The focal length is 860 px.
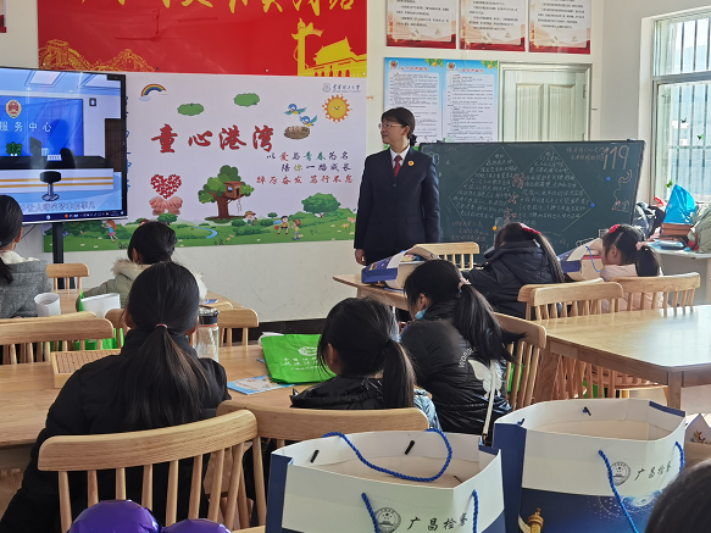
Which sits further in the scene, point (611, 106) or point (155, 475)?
point (611, 106)

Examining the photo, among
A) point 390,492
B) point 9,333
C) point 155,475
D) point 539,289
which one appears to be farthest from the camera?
point 539,289

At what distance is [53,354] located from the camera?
94.1 inches

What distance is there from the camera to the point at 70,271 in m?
4.06

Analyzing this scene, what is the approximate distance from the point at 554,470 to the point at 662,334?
7.50 ft

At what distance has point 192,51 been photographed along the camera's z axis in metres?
5.51

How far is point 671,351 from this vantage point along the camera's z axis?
2.86 m

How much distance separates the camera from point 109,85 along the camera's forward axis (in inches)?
201

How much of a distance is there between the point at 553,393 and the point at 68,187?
3119 millimetres

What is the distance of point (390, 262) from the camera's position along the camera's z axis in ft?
14.0

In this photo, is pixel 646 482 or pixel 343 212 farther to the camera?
pixel 343 212

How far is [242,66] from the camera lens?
18.6 feet

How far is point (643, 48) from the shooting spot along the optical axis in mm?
6725

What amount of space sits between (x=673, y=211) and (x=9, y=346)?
4993 mm

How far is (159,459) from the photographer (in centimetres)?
137

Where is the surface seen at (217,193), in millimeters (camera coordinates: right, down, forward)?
(-927, -491, 5709)

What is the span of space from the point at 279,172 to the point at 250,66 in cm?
74

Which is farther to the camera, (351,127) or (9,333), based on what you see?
(351,127)

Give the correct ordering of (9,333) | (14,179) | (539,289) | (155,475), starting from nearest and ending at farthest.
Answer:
1. (155,475)
2. (9,333)
3. (539,289)
4. (14,179)

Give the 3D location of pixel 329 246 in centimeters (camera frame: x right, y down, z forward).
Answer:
(-19, -14, 617)

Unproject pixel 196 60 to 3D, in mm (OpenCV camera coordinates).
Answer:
(-1037, -1349, 5528)

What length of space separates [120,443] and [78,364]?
41.0 inches

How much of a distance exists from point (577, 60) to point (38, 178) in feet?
14.1
